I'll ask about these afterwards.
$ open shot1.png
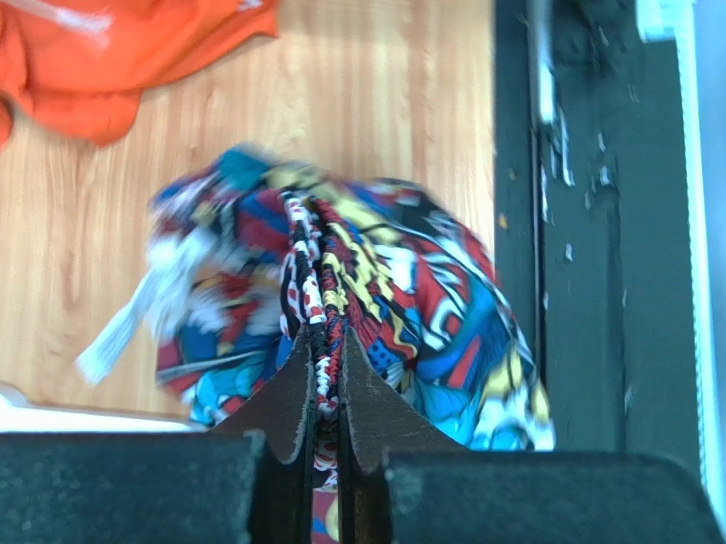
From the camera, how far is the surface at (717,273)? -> 429mm
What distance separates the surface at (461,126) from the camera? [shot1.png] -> 451mm
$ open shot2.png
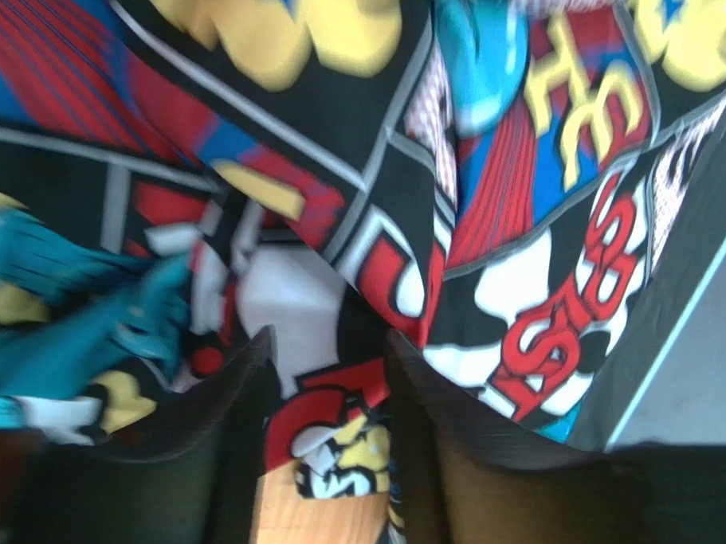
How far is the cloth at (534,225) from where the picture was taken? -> 193mm
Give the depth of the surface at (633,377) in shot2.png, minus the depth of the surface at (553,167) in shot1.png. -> -99mm
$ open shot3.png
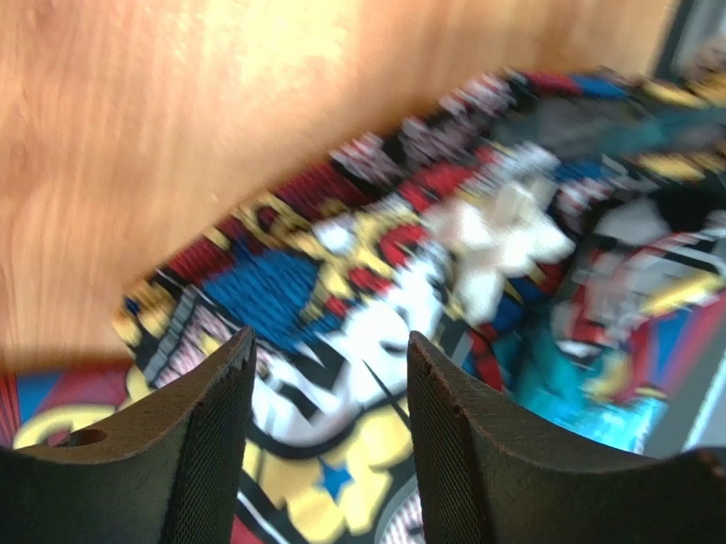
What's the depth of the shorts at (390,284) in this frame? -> 183mm
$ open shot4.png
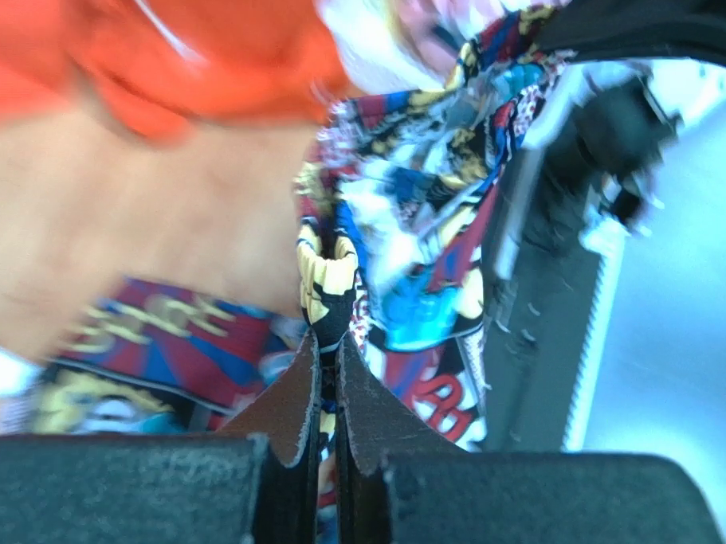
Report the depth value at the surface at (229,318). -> 478mm
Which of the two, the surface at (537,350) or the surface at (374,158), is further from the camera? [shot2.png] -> the surface at (537,350)
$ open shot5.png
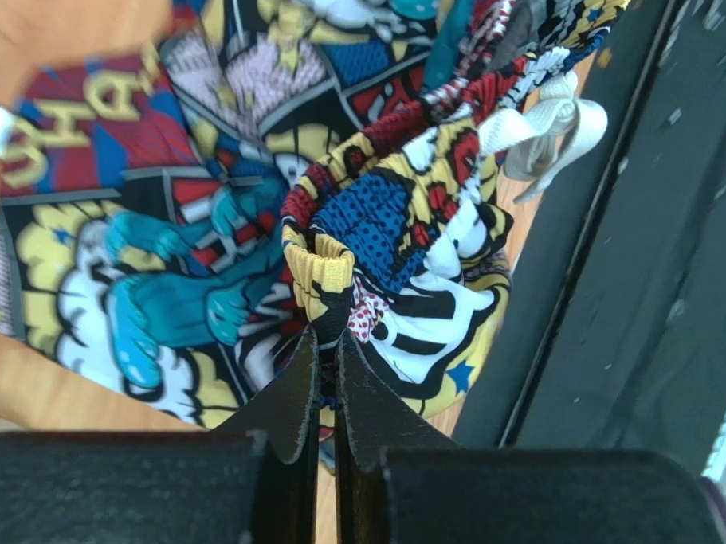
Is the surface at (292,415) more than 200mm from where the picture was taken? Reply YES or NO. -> NO
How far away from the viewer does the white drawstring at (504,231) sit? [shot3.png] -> 184mm
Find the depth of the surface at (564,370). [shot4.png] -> 540mm
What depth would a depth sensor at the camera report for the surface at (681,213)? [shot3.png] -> 201mm
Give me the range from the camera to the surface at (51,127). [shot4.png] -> 496mm
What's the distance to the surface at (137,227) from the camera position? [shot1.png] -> 439mm
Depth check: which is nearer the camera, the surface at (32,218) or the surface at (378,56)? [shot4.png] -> the surface at (32,218)
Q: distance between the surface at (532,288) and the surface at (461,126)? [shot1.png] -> 151mm
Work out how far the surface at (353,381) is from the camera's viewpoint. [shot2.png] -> 178mm
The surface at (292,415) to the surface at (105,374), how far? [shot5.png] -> 289mm
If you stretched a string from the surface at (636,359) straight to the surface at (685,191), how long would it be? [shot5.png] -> 111mm
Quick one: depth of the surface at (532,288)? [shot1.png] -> 437mm
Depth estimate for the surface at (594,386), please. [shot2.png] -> 332mm
